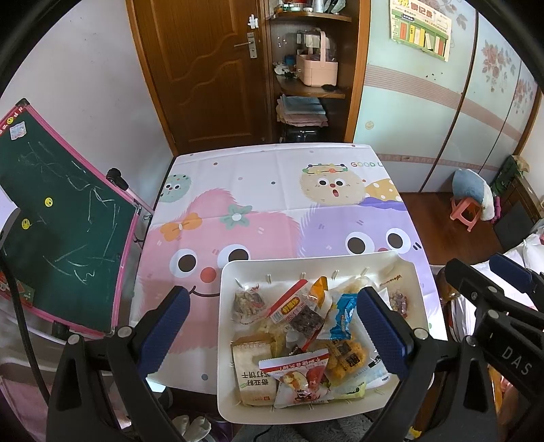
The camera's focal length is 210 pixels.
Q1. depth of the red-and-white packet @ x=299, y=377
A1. 9 inches

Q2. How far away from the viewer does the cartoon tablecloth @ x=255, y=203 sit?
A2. 19 inches

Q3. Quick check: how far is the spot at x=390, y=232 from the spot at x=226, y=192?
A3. 16 inches

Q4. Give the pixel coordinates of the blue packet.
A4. x=342, y=314

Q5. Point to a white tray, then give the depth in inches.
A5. x=306, y=264, 13 inches

